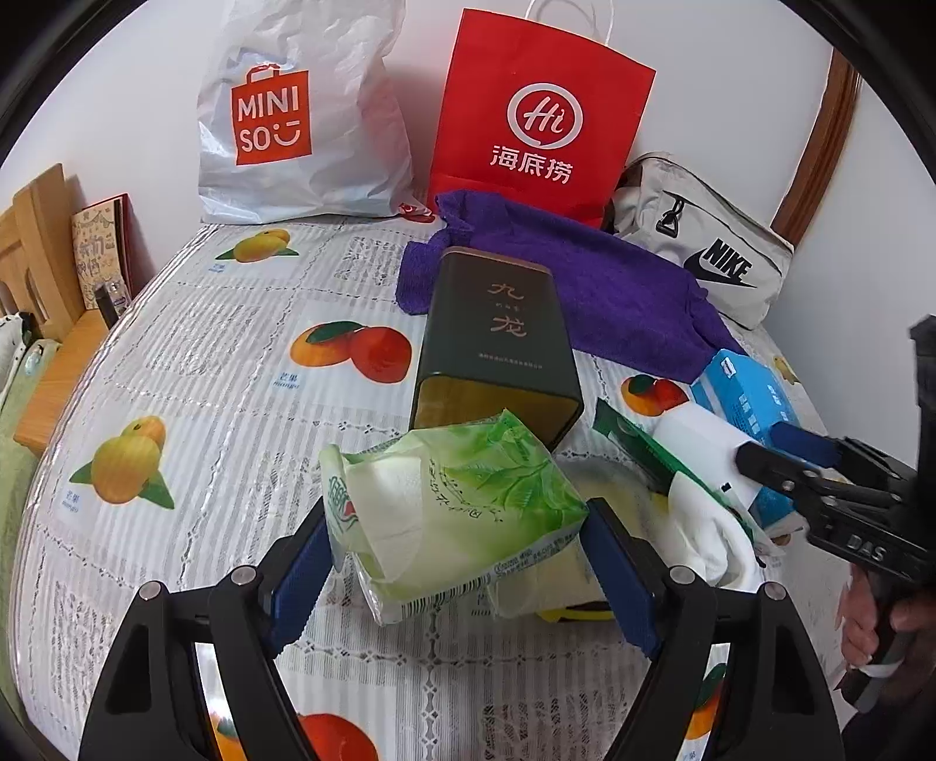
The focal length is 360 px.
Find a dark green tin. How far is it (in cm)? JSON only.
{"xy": [498, 352], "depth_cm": 16.6}
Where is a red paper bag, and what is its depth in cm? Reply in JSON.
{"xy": [539, 112], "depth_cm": 29.1}
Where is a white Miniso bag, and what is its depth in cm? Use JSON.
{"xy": [299, 117], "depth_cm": 21.7}
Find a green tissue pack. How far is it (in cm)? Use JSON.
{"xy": [451, 510], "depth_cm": 10.0}
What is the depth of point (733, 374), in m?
0.235
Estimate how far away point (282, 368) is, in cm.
21.2
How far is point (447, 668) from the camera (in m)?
0.128
